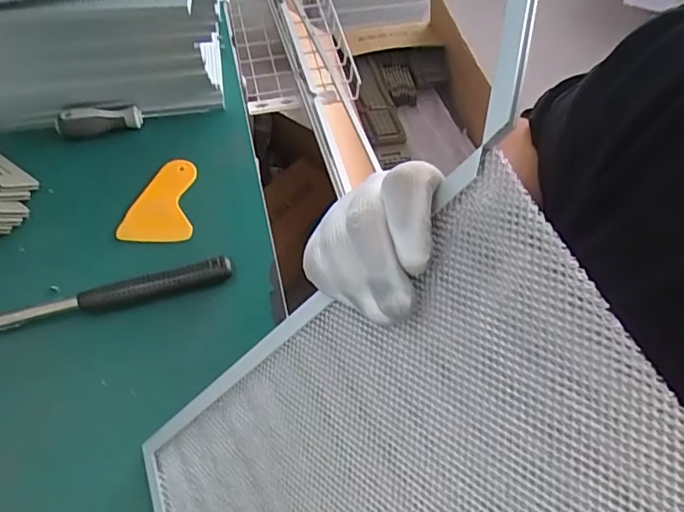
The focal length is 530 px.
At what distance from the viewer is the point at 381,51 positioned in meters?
1.19

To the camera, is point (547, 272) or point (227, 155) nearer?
point (547, 272)

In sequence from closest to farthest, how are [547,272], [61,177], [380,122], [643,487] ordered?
[643,487], [547,272], [61,177], [380,122]

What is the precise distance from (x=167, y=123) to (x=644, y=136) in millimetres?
491

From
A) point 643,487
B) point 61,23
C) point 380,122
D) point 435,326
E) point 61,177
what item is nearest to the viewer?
point 643,487

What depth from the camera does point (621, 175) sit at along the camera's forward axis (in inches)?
10.14

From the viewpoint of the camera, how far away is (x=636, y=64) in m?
0.27

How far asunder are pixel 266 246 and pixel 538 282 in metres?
0.32

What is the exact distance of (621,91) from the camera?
0.879 feet

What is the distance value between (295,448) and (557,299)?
0.18 m

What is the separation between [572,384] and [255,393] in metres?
0.20

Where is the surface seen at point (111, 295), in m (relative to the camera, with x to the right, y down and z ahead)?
(-0.202, 0.035, 0.468)

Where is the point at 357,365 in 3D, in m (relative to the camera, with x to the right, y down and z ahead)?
(0.009, 0.060, 0.293)

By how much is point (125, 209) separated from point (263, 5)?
659mm

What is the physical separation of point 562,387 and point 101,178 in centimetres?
49.2

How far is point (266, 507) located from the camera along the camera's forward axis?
1.076 feet

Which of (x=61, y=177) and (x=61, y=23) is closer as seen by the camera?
(x=61, y=23)

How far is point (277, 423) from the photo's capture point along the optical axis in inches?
13.00

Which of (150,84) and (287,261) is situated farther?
(287,261)

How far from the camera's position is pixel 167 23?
0.48m

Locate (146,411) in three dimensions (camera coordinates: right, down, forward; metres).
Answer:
(-0.160, 0.127, 0.437)

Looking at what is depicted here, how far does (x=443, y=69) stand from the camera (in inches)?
45.47

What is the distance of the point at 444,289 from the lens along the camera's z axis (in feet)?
0.85
